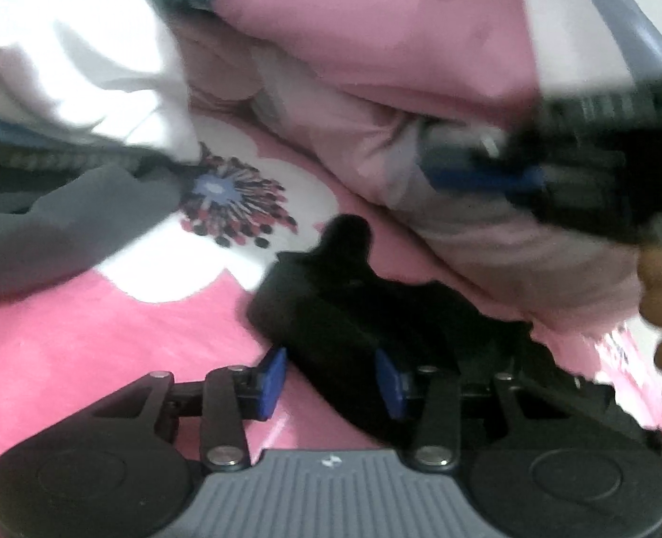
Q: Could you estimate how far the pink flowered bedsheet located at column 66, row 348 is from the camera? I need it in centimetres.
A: It's roughly 10.4 centimetres from the lens.
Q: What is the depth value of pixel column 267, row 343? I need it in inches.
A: Estimated at 6.6 inches.
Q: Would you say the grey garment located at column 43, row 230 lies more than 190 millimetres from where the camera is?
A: No
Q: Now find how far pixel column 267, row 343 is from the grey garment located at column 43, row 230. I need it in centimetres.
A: approx 11.5 centimetres
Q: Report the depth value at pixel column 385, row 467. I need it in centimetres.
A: Looks like 5.8 centimetres.
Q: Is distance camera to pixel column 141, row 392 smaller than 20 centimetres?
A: Yes
